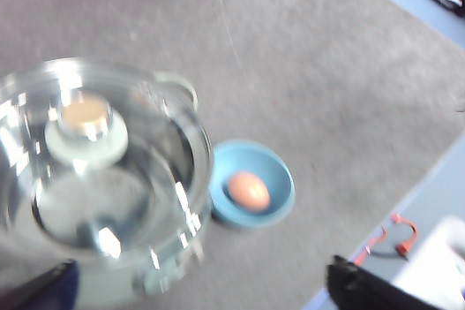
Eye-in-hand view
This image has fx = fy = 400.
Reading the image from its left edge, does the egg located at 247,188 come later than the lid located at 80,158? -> yes
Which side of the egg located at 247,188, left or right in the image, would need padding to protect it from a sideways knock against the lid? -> left
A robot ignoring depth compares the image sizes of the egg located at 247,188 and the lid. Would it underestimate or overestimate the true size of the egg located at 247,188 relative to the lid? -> underestimate
